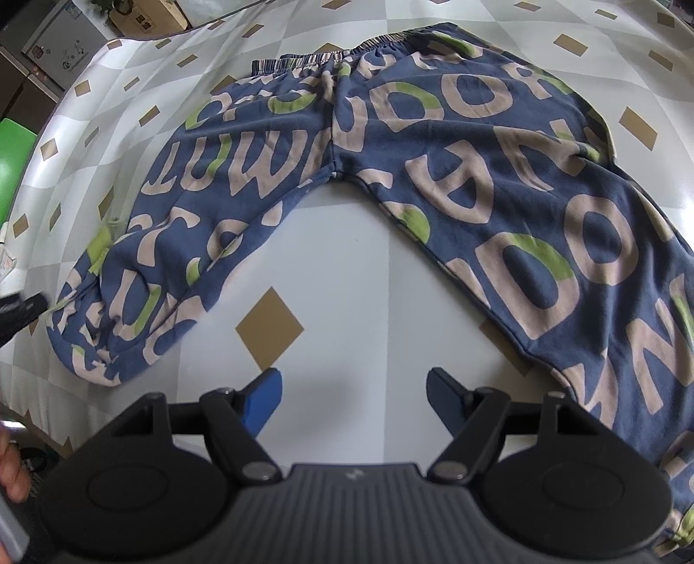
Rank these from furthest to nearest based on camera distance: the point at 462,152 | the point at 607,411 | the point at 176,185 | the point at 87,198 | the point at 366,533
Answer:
1. the point at 87,198
2. the point at 176,185
3. the point at 462,152
4. the point at 607,411
5. the point at 366,533

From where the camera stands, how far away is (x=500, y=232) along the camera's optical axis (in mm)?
199

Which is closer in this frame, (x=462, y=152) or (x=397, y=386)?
(x=397, y=386)

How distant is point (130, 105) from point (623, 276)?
2.574 feet

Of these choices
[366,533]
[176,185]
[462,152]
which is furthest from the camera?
[176,185]

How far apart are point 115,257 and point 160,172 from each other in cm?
11.6

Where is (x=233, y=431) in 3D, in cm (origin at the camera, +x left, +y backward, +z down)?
(3.0, -7.0, 3.2)

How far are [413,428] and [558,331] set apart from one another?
11.1 cm

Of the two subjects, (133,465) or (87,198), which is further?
(87,198)

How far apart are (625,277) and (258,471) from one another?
242mm

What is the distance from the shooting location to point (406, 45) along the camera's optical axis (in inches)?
11.81

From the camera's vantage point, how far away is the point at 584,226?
18.2 cm

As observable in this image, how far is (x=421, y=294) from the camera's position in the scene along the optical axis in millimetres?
206

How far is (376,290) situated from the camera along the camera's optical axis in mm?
214

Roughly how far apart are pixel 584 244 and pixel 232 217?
27.9 cm

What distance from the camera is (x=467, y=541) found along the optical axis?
3.8cm

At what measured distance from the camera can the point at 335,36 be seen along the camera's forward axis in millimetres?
353

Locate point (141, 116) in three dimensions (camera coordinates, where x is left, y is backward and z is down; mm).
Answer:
(394, -427, -339)

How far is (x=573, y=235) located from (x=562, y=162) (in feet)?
0.20

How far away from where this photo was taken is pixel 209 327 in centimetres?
23.7

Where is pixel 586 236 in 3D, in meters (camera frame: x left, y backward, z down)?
(-0.163, -0.182, -0.045)

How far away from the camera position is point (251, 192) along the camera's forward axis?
0.26 meters

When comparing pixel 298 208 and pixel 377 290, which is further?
pixel 298 208
